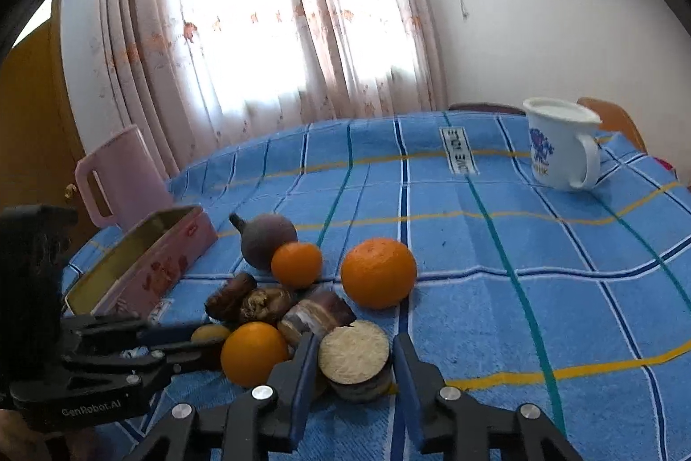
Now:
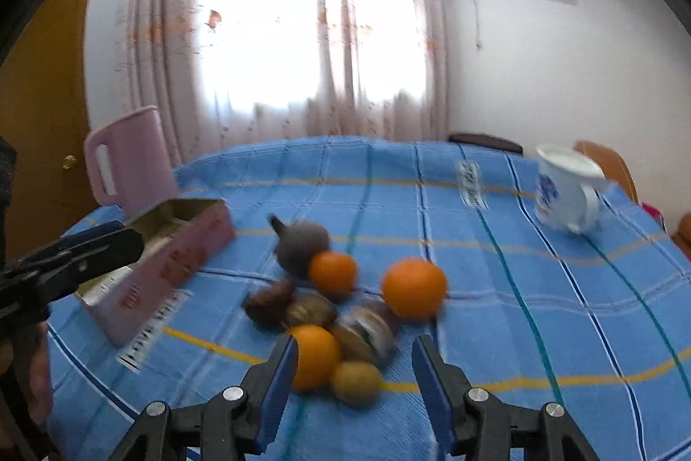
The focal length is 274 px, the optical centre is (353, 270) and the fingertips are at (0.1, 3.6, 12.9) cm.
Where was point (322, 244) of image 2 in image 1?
[286, 236]
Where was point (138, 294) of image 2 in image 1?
[125, 308]
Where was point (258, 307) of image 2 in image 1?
[213, 307]
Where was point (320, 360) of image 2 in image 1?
[254, 358]
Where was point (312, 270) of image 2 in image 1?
[273, 264]
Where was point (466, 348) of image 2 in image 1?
[442, 338]
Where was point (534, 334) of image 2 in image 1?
[527, 316]
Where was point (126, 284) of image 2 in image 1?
[114, 299]
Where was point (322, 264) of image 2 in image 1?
[280, 256]
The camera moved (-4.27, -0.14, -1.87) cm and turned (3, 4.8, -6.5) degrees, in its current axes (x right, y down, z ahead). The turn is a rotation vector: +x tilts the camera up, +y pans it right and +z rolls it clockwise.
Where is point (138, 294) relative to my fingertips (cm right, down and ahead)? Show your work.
In image 1: (125, 308)
Lens distortion: too large to triangulate
Depth by eye ~ 18.8 cm
Right of the camera ~ -19.1 cm
Down from the camera ~ 2.2 cm
From the fingertips = (right, down, depth) - fingertips = (-19.1, 2.2, 18.8) - (0.1, 3.6, 12.9) = (-19.2, -1.4, 5.9) cm
If I closed now, would that point be between the fingertips? no
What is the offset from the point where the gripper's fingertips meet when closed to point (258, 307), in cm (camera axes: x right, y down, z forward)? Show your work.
In image 1: (213, 307)
Lens distortion: too large to triangulate
Depth by eye ~ 17.7 cm
Right of the camera ~ -6.4 cm
Down from the camera ~ 2.5 cm
From the fingertips = (right, down, depth) - fingertips = (-6.4, 2.5, 17.7) - (0.1, 3.6, 12.9) = (-6.5, -1.1, 4.8) cm
If I closed now, would that point be between the fingertips? no
